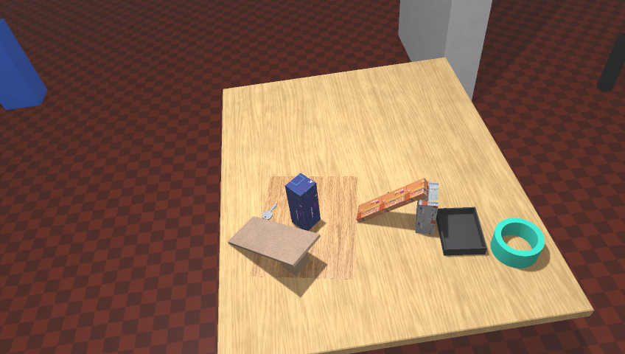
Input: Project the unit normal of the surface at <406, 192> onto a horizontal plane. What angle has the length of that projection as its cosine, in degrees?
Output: 51 degrees
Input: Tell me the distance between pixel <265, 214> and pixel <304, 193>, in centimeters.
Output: 18.1 cm
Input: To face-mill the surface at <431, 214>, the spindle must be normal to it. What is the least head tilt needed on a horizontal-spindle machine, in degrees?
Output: 0 degrees
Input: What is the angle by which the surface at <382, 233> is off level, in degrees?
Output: 0 degrees
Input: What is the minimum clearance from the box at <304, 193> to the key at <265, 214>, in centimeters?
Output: 5.5 cm
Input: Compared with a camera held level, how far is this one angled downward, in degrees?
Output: 47 degrees
